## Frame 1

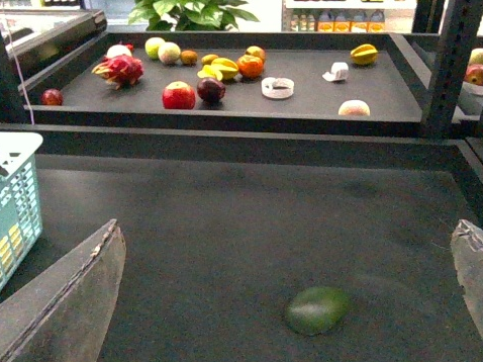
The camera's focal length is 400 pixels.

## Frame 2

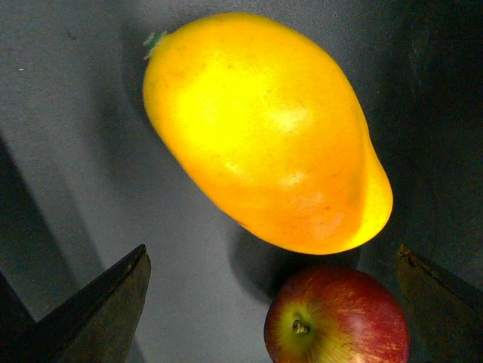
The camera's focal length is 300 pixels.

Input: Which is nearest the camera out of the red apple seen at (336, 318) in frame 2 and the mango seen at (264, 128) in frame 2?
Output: the mango
